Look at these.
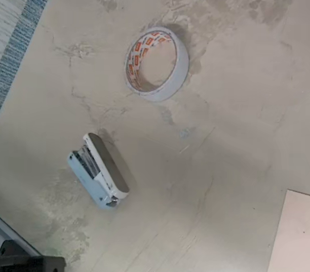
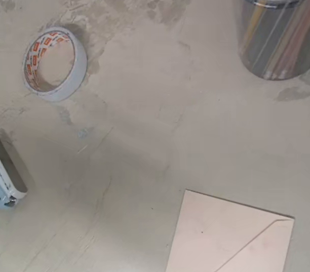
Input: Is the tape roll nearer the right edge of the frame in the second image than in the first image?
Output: No
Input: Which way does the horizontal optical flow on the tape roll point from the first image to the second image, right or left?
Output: Left
